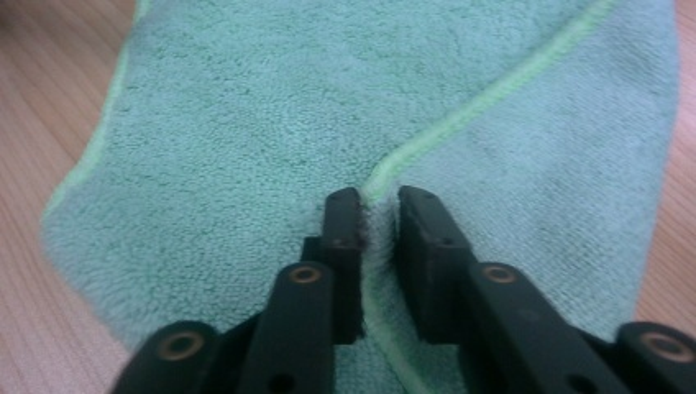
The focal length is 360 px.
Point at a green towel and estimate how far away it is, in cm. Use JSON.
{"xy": [496, 102], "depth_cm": 11.8}
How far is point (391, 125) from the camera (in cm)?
11.5
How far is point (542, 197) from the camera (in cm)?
10.0
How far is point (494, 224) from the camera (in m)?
0.098
